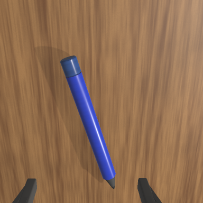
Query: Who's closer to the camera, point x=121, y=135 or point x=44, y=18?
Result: Point x=44, y=18
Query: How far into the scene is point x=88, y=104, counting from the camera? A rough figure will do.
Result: 0.20 m
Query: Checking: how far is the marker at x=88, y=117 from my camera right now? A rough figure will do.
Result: 0.20 m
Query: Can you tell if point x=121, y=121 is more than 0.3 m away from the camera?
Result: No
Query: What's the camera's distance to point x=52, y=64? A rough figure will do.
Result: 0.19 m
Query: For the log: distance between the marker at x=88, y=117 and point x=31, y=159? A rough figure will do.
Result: 0.08 m
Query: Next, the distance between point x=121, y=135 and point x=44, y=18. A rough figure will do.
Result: 0.13 m
